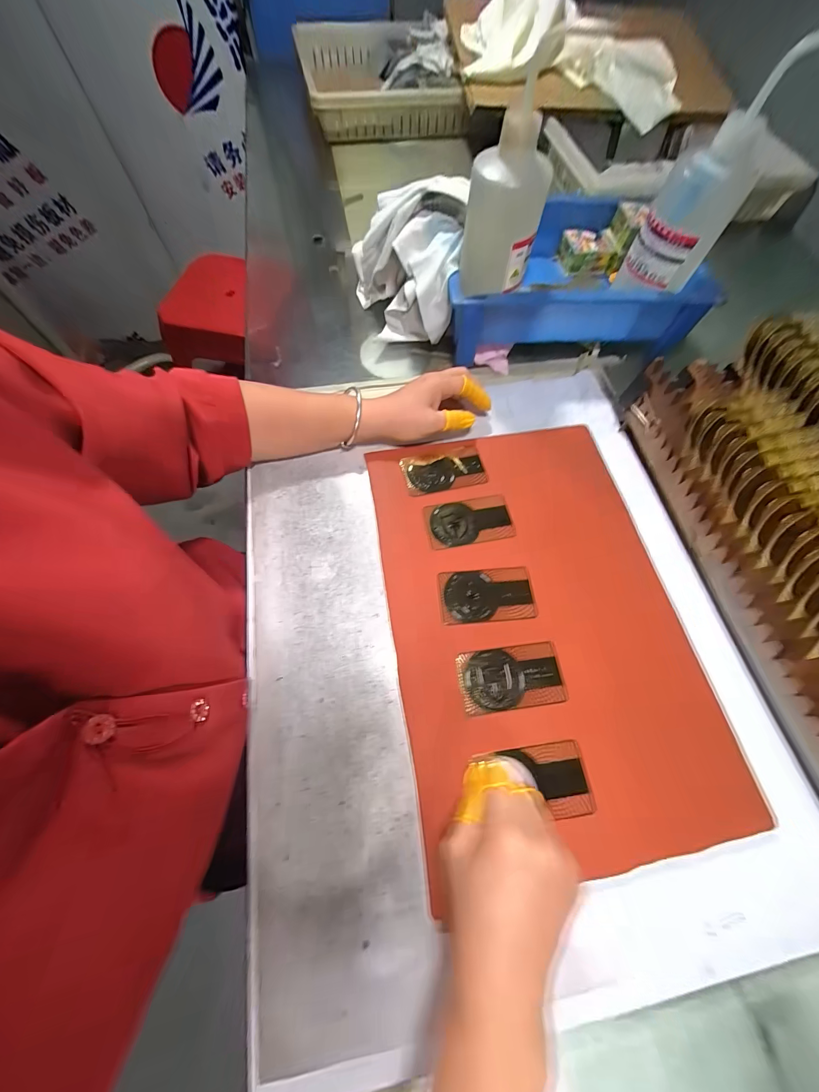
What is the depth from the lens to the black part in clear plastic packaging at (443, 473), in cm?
36.6
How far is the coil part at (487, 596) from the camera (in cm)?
31.6
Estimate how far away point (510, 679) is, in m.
0.29
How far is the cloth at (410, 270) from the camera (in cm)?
42.4
